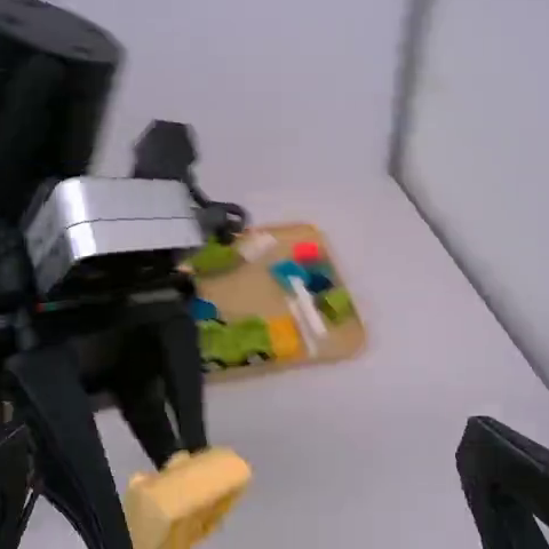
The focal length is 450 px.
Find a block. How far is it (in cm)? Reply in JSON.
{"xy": [174, 506], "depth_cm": 12.9}
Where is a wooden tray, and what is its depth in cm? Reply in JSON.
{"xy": [246, 291], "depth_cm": 62.7}
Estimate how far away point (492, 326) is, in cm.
55.3
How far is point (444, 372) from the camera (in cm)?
51.0
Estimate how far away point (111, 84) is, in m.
0.19
